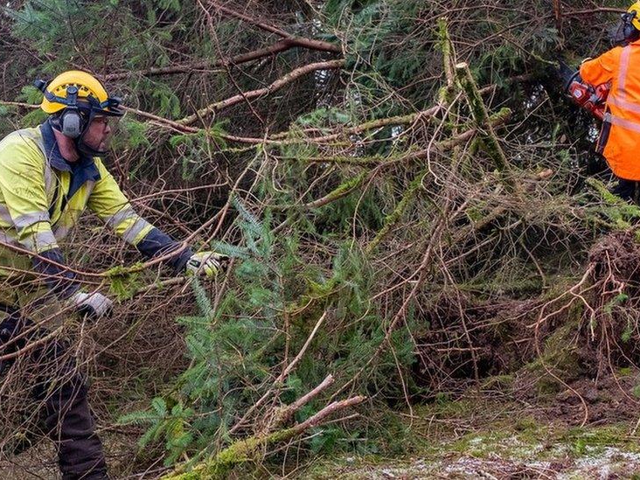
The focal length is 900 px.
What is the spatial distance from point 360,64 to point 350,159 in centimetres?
208

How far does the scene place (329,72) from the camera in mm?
6531

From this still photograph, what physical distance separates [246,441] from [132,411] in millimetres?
1114

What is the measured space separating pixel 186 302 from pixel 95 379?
0.61 meters

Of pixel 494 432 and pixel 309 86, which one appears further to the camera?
pixel 309 86

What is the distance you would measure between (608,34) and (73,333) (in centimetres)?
432

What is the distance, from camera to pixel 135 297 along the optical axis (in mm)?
4295

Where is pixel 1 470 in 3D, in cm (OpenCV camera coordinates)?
(-148, 107, 418)

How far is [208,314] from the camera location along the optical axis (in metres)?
3.73

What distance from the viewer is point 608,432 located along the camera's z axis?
4095 mm

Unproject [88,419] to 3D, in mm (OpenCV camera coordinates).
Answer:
(-1127, 874, 4380)

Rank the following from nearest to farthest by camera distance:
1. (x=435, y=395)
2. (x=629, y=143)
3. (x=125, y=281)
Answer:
(x=125, y=281)
(x=435, y=395)
(x=629, y=143)

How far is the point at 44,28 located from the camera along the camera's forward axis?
584cm

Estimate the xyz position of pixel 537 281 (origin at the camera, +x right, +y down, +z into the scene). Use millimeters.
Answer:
(1376, 266, 5657)

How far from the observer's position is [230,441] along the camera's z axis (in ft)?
12.3

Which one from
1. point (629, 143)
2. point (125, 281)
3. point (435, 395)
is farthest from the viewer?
point (629, 143)

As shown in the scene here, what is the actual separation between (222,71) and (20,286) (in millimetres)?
2621

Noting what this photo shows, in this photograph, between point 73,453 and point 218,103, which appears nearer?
point 73,453

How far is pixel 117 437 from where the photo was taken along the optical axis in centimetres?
473

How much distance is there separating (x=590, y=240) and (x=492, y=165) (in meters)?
0.89

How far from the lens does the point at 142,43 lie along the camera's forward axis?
6.07 metres

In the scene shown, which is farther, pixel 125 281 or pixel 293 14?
pixel 293 14

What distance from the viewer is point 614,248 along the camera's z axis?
450 cm
